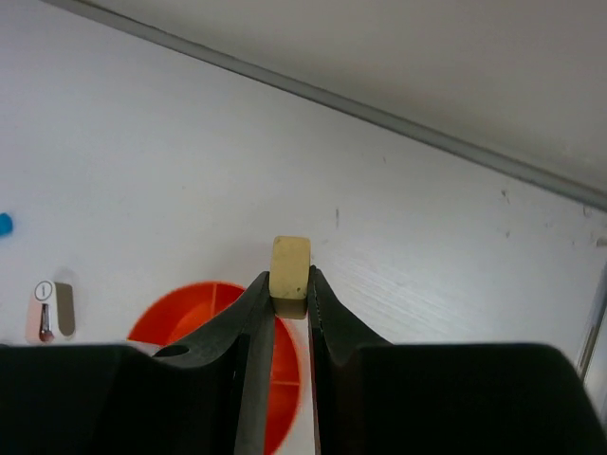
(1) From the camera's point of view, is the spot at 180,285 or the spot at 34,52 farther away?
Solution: spot at 34,52
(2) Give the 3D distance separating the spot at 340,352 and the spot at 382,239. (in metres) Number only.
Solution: 0.336
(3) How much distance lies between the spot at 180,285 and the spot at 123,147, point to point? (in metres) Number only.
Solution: 0.196
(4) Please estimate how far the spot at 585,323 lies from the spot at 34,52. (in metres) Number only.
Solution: 0.757
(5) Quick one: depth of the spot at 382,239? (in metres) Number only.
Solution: 0.398
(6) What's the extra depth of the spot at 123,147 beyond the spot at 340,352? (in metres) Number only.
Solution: 0.394
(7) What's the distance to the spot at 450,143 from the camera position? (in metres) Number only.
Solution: 0.423
